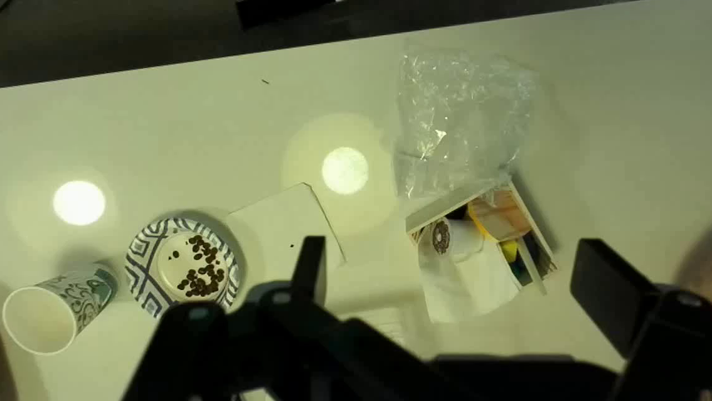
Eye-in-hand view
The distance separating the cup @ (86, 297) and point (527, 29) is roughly 613 millimeters.
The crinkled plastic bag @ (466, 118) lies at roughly 538 millimeters from the camera.
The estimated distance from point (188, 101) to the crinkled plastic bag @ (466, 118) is 342 millimeters.
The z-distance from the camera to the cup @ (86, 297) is 567 millimeters.
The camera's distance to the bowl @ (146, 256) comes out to 616 millimeters.
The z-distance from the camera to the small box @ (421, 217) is 541 millimeters.
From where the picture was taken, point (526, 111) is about 542 millimeters away.
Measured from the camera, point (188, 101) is 580 millimeters away.
